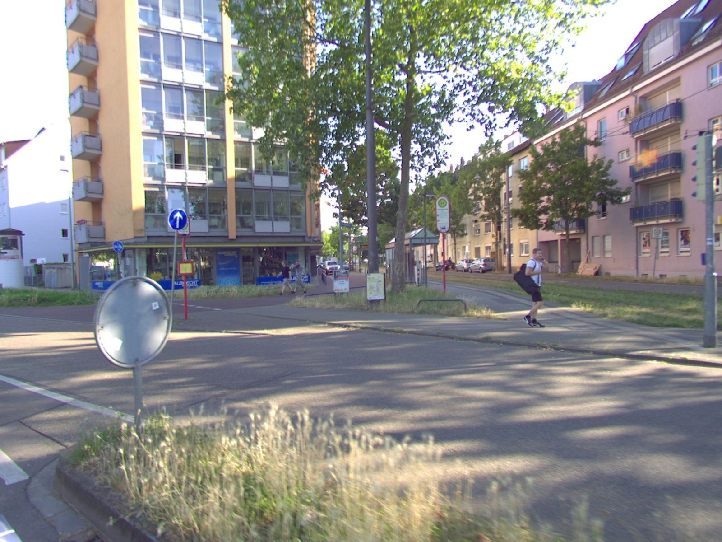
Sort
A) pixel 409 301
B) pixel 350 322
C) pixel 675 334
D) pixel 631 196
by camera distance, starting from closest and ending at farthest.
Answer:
pixel 675 334 < pixel 350 322 < pixel 409 301 < pixel 631 196

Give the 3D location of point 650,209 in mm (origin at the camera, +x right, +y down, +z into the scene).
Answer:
(17512, -3617, 28953)

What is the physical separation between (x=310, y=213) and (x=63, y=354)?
21533 millimetres

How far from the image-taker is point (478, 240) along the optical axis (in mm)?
58669

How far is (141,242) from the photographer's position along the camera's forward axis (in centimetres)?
2369

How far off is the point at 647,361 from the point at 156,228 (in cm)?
2357

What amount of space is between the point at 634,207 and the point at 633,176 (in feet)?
6.33

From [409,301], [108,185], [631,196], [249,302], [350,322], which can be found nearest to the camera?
[350,322]

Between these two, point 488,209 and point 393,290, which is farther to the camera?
point 488,209

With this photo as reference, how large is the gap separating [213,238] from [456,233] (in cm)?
3810

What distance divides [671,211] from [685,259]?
9.12 ft

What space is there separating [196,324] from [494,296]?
1007 cm

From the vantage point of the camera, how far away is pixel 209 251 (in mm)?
30233

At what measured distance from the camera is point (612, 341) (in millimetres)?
8108

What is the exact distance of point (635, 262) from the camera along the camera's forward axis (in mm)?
31179

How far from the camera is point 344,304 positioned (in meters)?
16.1

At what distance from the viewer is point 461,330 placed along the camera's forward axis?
32.0ft

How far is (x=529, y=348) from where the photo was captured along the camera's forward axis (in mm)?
7899

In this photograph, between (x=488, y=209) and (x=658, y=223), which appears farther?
(x=488, y=209)

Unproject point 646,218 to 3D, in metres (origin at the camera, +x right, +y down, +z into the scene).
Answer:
(17.60, -3.14, 29.43)

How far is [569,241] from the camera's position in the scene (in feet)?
132

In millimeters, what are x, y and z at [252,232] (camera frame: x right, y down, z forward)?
(-6572, -2237, 26766)
